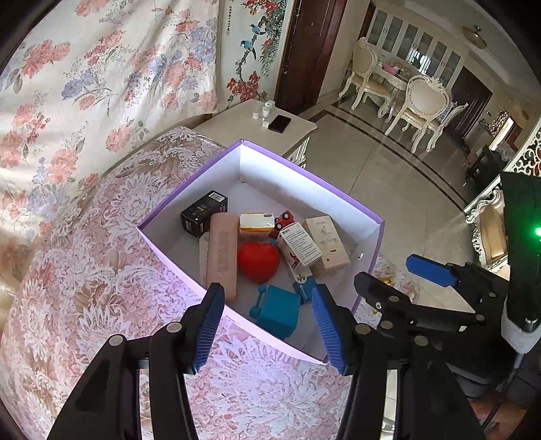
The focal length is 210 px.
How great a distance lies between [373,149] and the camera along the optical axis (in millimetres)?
1835

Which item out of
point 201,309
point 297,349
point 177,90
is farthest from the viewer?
point 177,90

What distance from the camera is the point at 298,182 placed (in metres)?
0.357

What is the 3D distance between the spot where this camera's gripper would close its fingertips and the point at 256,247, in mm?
195

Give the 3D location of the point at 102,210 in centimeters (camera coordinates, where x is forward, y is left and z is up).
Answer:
(37.0, 38.2, 5.5)

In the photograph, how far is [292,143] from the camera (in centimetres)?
91.4

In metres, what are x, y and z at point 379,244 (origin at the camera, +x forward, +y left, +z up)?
(0.284, -0.171, -0.015)

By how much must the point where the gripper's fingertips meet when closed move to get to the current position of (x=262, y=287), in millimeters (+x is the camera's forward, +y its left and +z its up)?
(174, 7, -44)

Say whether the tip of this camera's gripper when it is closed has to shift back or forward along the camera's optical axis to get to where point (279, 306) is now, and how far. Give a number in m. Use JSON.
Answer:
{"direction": "forward", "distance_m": 0.153}

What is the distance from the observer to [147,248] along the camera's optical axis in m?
0.348

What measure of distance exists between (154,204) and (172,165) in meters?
0.121

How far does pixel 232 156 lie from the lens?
0.360 meters

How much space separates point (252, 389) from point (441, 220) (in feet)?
7.188

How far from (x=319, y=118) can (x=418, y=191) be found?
1.285m

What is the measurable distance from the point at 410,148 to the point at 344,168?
4.724 ft

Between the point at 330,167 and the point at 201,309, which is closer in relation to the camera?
the point at 201,309

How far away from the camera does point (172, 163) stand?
45.5 cm

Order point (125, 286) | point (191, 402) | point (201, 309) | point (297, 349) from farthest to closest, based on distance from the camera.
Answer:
point (125, 286)
point (191, 402)
point (297, 349)
point (201, 309)

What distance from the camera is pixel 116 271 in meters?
0.316

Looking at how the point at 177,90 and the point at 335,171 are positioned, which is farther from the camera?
the point at 335,171

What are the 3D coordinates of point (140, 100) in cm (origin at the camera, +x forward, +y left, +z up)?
(51.5, 44.3, 46.5)

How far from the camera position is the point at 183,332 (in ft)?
0.238

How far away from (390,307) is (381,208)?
1.580 m

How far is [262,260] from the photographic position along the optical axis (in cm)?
32.1

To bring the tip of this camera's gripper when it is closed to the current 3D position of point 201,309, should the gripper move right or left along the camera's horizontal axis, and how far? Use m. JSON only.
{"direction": "left", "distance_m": 0.030}

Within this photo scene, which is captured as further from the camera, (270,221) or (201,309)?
(270,221)

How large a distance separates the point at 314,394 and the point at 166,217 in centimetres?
37.3
